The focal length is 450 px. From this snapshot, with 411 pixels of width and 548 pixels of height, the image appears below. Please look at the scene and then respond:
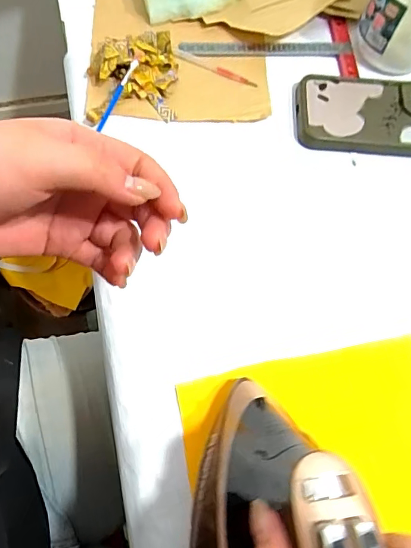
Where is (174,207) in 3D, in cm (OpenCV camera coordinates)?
(-1.7, -3.4, 23.7)

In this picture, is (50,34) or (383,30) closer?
(383,30)

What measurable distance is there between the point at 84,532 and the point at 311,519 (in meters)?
0.378

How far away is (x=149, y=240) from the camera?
236mm

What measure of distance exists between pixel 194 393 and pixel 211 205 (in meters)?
0.197

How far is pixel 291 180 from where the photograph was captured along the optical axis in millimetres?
431

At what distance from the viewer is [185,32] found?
0.468 meters

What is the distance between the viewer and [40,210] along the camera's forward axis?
258 mm

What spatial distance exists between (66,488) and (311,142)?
39.6cm

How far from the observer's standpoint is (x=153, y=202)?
0.791 ft

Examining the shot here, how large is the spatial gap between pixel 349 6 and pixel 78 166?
0.408 metres

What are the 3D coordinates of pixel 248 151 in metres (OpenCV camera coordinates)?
(0.037, -0.110, 0.430)

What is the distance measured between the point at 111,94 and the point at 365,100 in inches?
9.11

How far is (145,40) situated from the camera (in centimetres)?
44.4

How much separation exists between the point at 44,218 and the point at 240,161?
8.78 inches

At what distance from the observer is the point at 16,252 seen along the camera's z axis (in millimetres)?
266

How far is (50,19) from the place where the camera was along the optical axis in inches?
27.42

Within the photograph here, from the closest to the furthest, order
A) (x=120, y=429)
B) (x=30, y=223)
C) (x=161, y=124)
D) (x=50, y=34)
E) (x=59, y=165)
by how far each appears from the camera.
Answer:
(x=59, y=165), (x=30, y=223), (x=120, y=429), (x=161, y=124), (x=50, y=34)

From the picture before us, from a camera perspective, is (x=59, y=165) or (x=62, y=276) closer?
(x=59, y=165)

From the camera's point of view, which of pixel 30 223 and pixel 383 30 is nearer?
pixel 30 223

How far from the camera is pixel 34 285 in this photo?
2.463 ft

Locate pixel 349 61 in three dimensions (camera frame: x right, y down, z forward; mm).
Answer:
(136, -204, 474)

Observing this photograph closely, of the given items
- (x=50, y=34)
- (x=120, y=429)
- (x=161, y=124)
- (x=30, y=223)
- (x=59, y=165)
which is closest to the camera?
(x=59, y=165)
